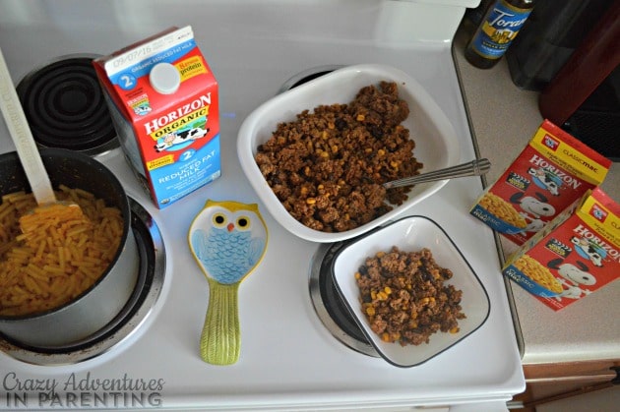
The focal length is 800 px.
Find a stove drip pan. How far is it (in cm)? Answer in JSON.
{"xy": [335, 302], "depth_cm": 106.0}
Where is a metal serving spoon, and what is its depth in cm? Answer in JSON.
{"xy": [444, 173], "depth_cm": 106.8}
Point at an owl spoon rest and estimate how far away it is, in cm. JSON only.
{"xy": [225, 270], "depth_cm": 105.7}
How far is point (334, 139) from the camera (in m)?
1.129
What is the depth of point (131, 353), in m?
0.998
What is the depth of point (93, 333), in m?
0.986
